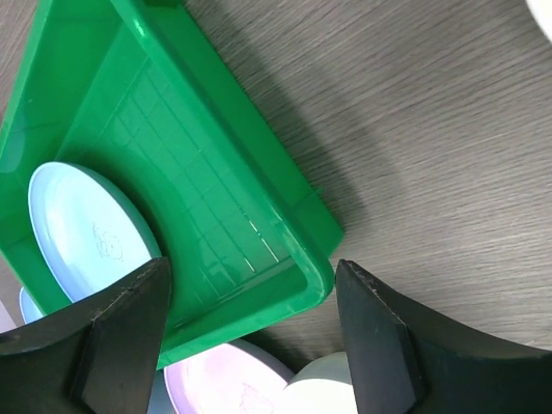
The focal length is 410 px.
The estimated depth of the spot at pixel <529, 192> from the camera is 0.201 meters.
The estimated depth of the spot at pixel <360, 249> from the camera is 0.264 meters.
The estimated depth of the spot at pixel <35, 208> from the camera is 0.421 meters.
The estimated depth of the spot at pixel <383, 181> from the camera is 0.238 meters.
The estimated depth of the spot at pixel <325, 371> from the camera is 0.240 meters.
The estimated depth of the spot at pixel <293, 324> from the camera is 0.322 meters.
